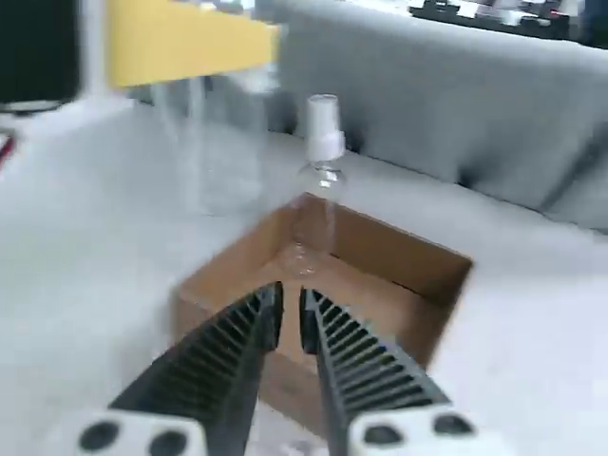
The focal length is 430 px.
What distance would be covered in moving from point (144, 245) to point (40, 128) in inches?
9.31

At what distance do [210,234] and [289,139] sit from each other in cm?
20.8

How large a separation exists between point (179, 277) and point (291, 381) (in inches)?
5.06

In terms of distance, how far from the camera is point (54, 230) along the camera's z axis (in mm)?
349

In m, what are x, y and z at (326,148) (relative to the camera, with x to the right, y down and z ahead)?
(0.008, -0.058, 0.309)

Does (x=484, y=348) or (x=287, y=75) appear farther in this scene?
(x=287, y=75)

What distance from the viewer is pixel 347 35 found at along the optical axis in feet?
1.420

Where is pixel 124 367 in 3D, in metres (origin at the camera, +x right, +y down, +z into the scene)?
(-0.117, 0.085, 0.265)

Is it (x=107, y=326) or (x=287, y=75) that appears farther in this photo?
(x=287, y=75)

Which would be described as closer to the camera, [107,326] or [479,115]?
[107,326]

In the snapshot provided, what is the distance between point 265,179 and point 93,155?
0.177m

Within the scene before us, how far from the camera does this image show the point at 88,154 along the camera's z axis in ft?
1.455

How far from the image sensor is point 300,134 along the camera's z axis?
530 mm

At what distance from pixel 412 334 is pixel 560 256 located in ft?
0.657

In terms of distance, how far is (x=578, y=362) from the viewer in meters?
0.315

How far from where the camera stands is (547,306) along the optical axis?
358mm

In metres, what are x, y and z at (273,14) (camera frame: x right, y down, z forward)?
(-0.044, -0.225, 0.452)

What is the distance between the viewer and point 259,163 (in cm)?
47.8

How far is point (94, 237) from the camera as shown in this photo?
0.349 metres

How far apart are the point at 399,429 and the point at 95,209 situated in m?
0.370

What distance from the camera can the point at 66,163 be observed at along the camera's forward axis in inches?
16.74
